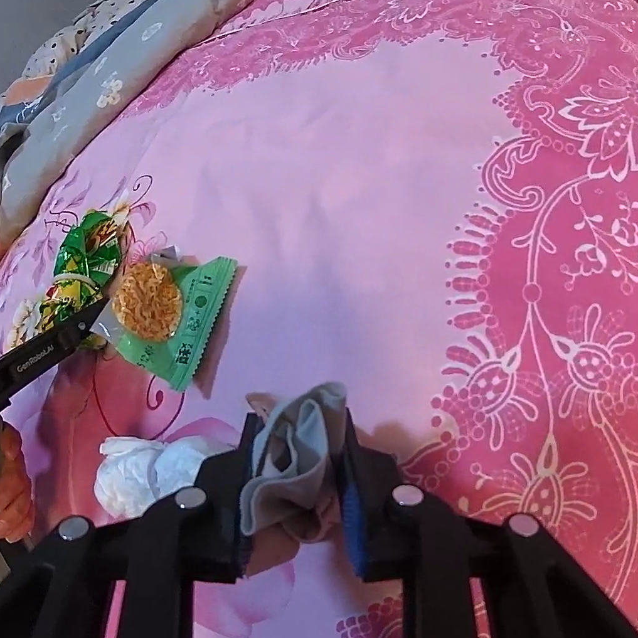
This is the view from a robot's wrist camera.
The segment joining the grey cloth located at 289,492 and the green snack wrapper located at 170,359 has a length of 124 millimetres.
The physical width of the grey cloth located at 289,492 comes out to 21 millimetres.
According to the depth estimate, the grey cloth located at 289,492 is 91 millimetres from the camera.
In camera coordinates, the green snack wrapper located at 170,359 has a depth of 194 millimetres.
